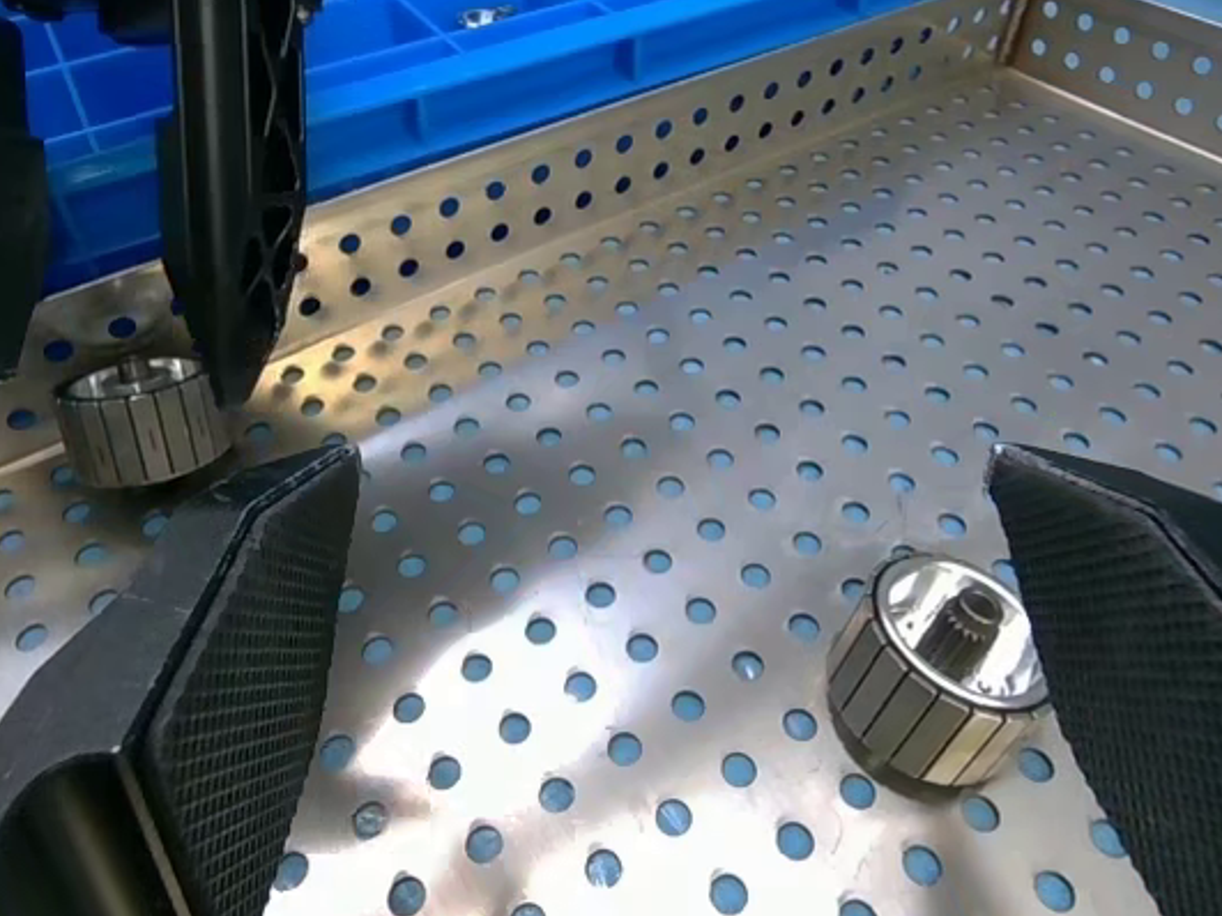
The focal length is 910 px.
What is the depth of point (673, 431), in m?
0.22
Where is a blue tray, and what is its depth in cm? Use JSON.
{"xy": [673, 19], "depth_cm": 26.6}
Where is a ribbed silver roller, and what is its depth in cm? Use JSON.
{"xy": [937, 687], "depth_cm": 14.6}
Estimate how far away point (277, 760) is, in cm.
7.5
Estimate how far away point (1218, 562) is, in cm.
6.9
